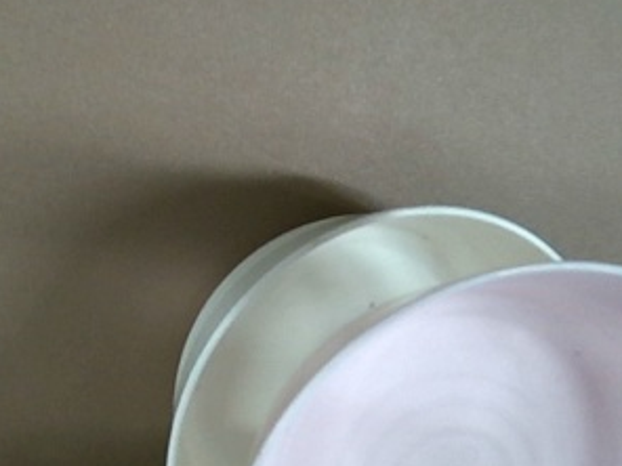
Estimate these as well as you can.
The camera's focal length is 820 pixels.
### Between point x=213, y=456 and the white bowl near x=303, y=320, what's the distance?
4.0 cm.

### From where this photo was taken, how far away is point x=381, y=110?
22.1 cm.

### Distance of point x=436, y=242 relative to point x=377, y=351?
4.4 cm.

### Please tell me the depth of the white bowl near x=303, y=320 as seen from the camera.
20.2 cm.

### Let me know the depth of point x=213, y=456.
19.6 cm.

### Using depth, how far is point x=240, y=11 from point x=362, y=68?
3.6 cm.

